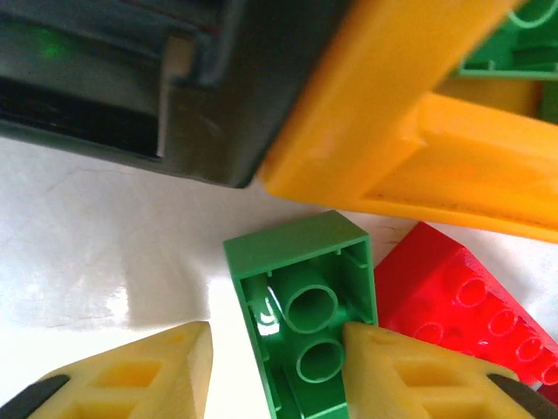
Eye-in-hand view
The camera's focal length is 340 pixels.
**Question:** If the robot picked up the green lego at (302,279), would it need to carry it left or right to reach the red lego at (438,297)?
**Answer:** right

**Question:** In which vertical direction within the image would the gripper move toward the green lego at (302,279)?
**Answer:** up

